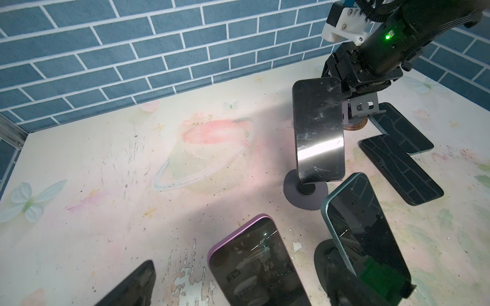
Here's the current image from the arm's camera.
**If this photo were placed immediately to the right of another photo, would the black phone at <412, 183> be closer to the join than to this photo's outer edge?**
no

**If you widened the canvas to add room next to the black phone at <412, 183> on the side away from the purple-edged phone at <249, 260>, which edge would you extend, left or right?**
right

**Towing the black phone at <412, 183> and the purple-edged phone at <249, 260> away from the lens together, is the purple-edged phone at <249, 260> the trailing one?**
yes

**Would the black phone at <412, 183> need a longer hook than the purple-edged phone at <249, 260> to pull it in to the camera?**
yes

